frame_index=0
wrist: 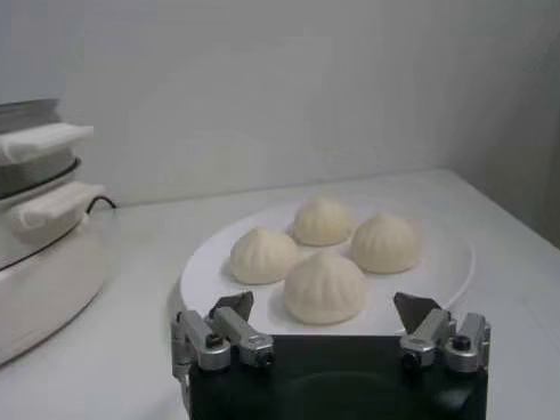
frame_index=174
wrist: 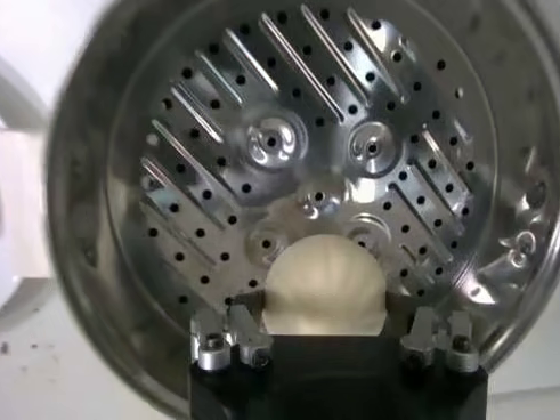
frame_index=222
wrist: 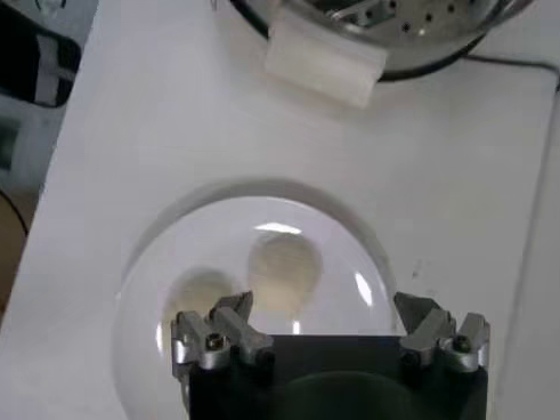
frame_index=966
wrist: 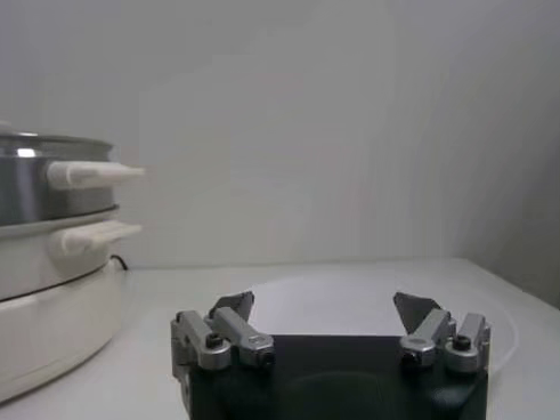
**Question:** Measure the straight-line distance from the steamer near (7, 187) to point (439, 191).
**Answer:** ~25.7 inches

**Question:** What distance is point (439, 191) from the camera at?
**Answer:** ~27.8 inches

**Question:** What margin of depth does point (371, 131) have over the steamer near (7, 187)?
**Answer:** ~15.4 inches

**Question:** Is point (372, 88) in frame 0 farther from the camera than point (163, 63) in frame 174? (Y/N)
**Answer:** Y

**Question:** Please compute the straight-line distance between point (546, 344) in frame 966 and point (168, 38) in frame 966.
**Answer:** ~28.8 inches

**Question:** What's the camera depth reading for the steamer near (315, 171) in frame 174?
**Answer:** ~10.4 inches

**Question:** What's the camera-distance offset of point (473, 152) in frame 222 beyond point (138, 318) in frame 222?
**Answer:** ~2.6 inches

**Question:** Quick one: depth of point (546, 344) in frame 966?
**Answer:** ~14.0 inches

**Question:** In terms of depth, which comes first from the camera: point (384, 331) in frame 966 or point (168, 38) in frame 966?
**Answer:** point (384, 331) in frame 966

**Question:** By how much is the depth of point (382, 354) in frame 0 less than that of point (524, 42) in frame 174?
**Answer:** 1.8 inches

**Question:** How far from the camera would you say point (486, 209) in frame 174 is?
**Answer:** ~11.3 inches

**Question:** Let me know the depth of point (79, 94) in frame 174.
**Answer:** ~6.9 inches

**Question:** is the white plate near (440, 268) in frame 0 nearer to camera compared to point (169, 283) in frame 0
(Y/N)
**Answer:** Y

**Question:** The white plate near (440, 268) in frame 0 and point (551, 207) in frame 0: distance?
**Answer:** ~21.6 inches

